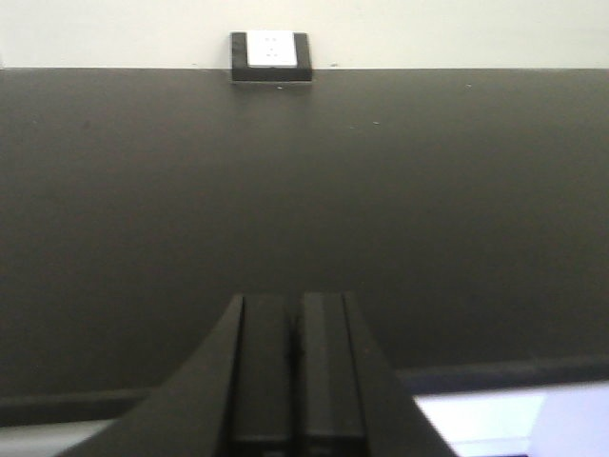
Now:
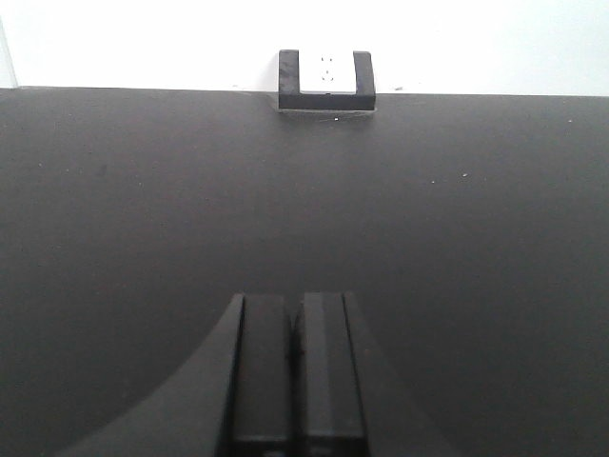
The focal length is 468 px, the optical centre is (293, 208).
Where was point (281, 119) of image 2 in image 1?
[235, 89]
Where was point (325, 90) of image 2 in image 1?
[270, 64]
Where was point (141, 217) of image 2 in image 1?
[122, 154]
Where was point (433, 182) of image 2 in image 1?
[352, 127]
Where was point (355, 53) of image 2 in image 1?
[294, 34]
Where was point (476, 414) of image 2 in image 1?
[357, 245]
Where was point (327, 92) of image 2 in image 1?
[272, 66]
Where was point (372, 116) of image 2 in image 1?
[311, 86]
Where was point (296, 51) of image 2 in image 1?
[244, 33]
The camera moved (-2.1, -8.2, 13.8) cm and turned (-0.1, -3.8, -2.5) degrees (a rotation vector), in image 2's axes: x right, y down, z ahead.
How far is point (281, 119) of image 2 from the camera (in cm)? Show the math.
In image 1: (235, 89)
Lens distortion: small
Without the rotation = (235, 89) rotated by (0.1, 3.8, 2.5) degrees = (271, 87)
Parallax in y = 87 - 119 = -32 px
Pixels from centre = 87 - 208 = -121 px
Depth = (focal length * move down - pixels from centre * move ahead) / parallax = (468 * (-8.2) - (-121) * 13.8) / (-32) = (-3837.6 - (-1669.8)) / (-32) = -2167.8 / (-32) = 67.7 cm
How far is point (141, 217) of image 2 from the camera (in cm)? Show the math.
In image 1: (122, 154)
Lens distortion: small
Without the rotation = (122, 154) rotated by (0.1, 3.8, 2.5) degrees = (159, 148)
Parallax in y = 148 - 217 = -69 px
Pixels from centre = 148 - 208 = -60 px
Depth = (focal length * move down - pixels from centre * move ahead) / parallax = (468 * (-8.2) - (-60) * 13.8) / (-69) = (-3837.6 - (-828)) / (-69) = -3009.6 / (-69) = 43.6 cm
